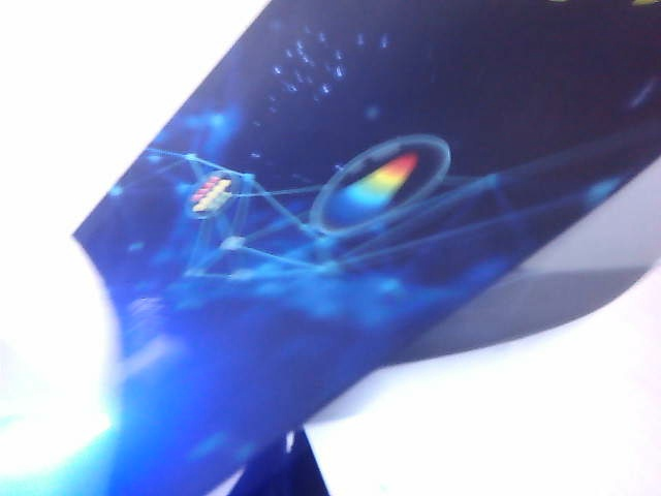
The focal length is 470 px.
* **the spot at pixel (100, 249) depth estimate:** 228 mm.
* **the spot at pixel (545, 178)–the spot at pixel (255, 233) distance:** 127 mm.
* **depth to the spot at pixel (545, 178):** 197 mm.
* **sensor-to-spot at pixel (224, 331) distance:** 208 mm.
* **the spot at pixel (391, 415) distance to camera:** 210 mm.
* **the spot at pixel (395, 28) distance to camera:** 209 mm.
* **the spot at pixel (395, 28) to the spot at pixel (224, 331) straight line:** 154 mm.
